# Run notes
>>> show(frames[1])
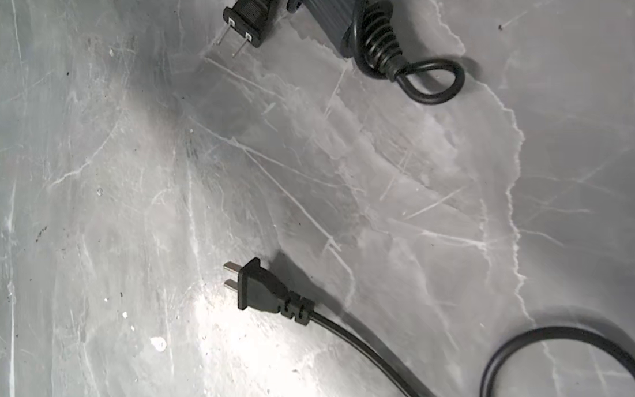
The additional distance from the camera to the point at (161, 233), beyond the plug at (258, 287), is 47 millimetres.
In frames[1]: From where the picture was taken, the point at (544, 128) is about 193 millimetres away.
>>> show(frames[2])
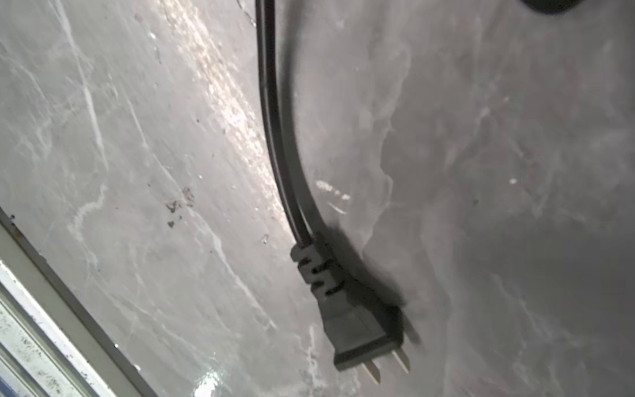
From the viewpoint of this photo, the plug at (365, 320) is 129 millimetres away.
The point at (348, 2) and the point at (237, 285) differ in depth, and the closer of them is the point at (348, 2).
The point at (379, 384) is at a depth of 154 millimetres.
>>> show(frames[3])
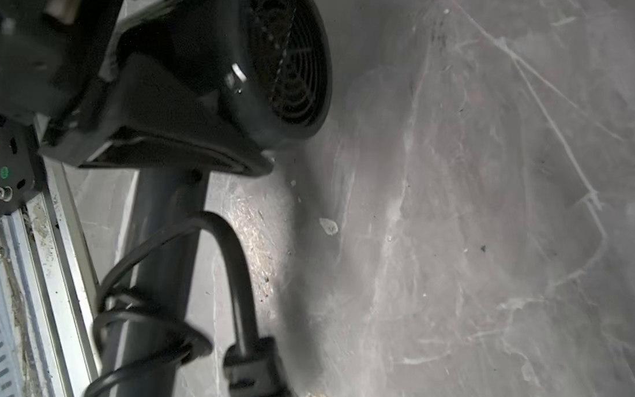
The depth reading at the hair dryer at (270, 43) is 161 millimetres.
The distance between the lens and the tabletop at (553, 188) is 216 millimetres.
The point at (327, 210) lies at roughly 250 millimetres from the camera.
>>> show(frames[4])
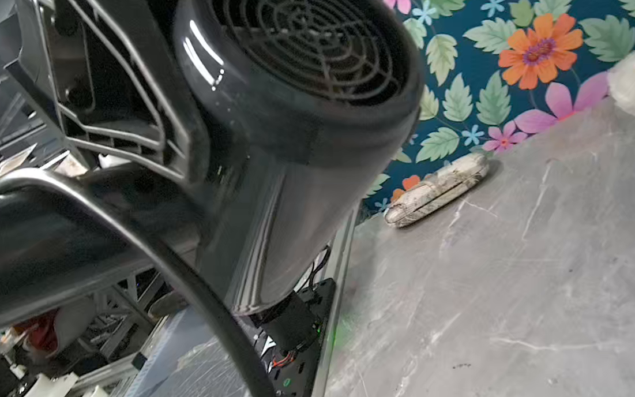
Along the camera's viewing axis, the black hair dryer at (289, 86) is 94 millimetres out.
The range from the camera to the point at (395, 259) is 544 millimetres.
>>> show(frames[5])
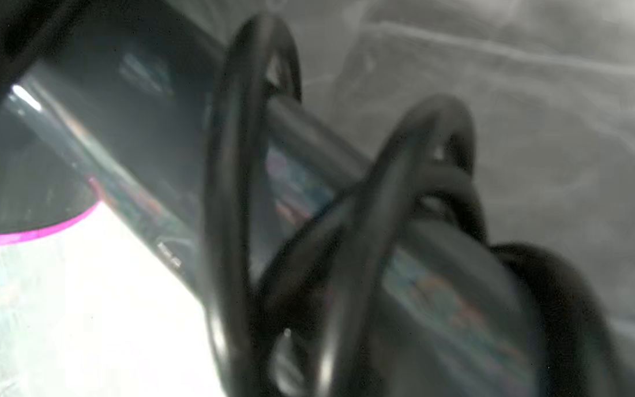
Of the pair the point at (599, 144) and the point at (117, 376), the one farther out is the point at (117, 376).
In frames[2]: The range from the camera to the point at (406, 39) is 108 millimetres.
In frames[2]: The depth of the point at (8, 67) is 125 millimetres.
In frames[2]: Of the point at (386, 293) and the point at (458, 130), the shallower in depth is the point at (458, 130).
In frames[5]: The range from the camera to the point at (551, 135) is 68 millimetres.
